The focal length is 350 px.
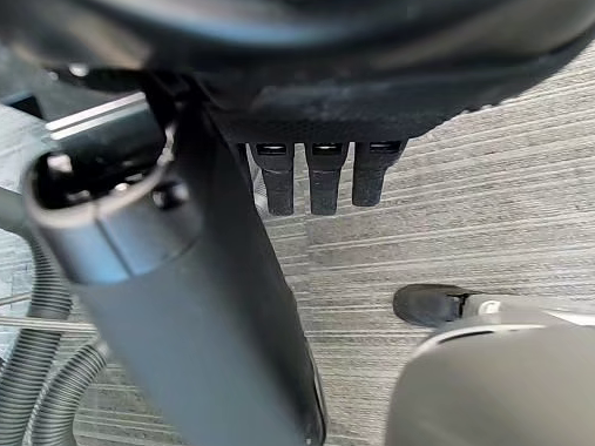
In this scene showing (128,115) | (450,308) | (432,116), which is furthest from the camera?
(450,308)

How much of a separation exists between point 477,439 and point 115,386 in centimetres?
99.4

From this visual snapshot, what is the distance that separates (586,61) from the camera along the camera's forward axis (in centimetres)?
56.7

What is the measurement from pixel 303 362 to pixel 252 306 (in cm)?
2.5

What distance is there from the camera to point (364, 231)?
67.4cm

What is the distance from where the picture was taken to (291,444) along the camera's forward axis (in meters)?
0.079

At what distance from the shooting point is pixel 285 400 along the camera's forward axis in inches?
2.90

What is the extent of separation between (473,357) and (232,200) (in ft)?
0.187

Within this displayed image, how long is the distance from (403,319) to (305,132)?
1.916 feet

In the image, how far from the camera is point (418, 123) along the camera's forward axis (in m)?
0.086

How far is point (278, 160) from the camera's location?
124 mm

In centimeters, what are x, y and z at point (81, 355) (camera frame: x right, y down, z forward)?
(-27.5, 16.8, 44.4)

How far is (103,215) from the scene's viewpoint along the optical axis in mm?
47

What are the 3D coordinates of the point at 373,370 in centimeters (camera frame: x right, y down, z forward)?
(13.7, 26.6, 62.4)

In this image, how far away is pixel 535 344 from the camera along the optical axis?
0.308 ft

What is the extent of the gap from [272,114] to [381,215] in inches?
24.29

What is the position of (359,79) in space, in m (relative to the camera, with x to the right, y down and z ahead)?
(0.009, -0.021, 0.053)

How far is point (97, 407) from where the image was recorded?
34.61 inches

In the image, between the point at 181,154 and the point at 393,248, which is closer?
the point at 181,154

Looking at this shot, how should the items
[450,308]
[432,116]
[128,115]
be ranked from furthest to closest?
[450,308], [432,116], [128,115]

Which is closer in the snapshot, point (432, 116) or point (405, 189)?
point (432, 116)

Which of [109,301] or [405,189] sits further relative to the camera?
[405,189]

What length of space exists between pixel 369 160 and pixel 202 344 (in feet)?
0.301
